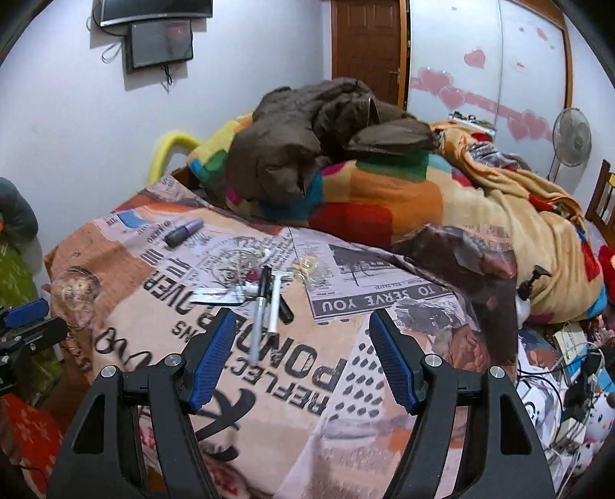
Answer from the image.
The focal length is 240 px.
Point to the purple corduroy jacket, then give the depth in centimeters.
can't see any purple corduroy jacket

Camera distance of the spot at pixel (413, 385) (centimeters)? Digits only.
6.3

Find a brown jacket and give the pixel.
(308, 131)

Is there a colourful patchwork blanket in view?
yes

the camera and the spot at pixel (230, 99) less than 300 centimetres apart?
yes

